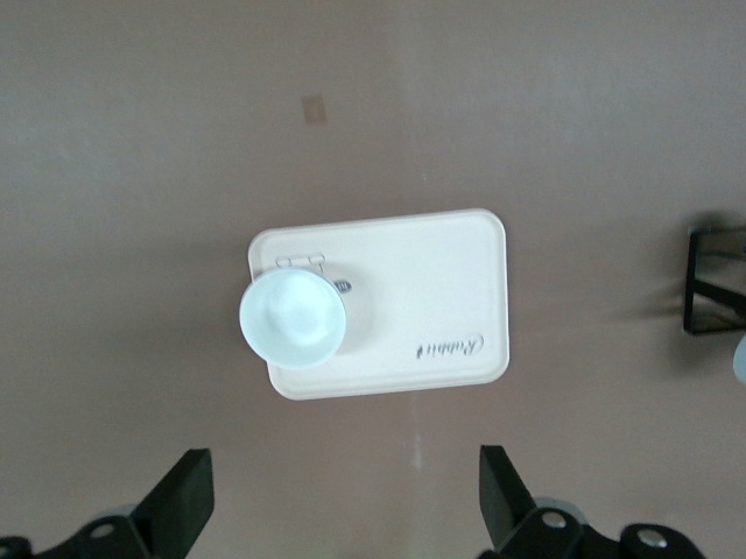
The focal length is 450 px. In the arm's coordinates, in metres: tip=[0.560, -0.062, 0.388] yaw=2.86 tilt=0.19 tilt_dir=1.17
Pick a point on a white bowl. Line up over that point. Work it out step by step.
White bowl: pixel (291, 311)
Spot straight below the gripper: (375, 245)
Error right in the image ≈ -0.102 m
Error up in the image ≈ -0.075 m
Image right, in the arm's axes = (cos(yaw), sin(yaw)) = (cos(2.86), sin(2.86)) = (-0.961, 0.278)
Image up, in the arm's axes = (-sin(yaw), cos(yaw)) = (-0.278, -0.961)
Move = error right * image right + error up * image up = -0.102 * (-0.961, 0.278) + (-0.075) * (-0.278, -0.961) = (0.119, 0.044) m
Goal = tip + move = (0.560, -0.062) + (0.119, 0.044) = (0.679, -0.018) m
Length of the move = sqrt(0.119^2 + 0.044^2) = 0.127 m
Lined up before moving (within 0.02 m)? 0.127 >= 0.02, so no
